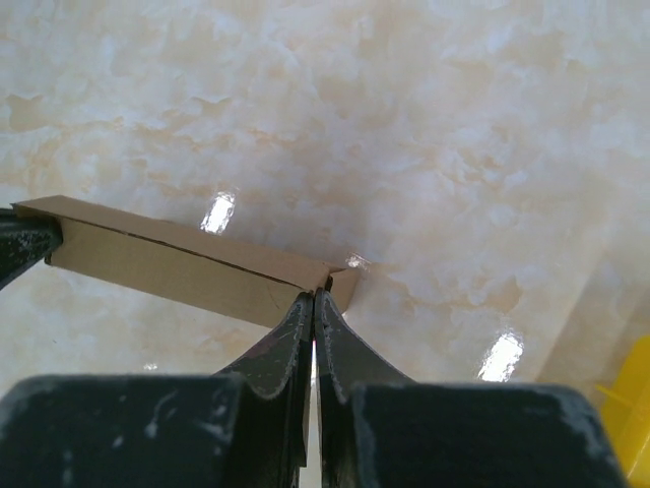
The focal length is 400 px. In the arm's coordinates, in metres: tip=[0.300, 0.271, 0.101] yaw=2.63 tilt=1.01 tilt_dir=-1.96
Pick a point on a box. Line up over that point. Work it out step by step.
Box: pixel (174, 259)
Spot straight below the gripper: (345, 300)
Gap right in the image ≈ -0.059 m
Gap up in the image ≈ 0.016 m
Image right, in the arm's axes = (cos(yaw), sin(yaw)) = (cos(2.63), sin(2.63)) = (-0.872, 0.490)
Image up, in the arm's axes = (-sin(yaw), cos(yaw)) = (-0.490, -0.872)
Move = gap right × image right + gap up × image up = -0.059 × (-0.872, 0.490) + 0.016 × (-0.490, -0.872) = (0.044, -0.043) m
Target = tip + move = (0.300, 0.271) + (0.044, -0.043) = (0.344, 0.228) m
Length of the move = √(0.044² + (-0.043)²) = 0.062 m
Already lined up (within 0.02 m)? 0.062 ≥ 0.02, so no
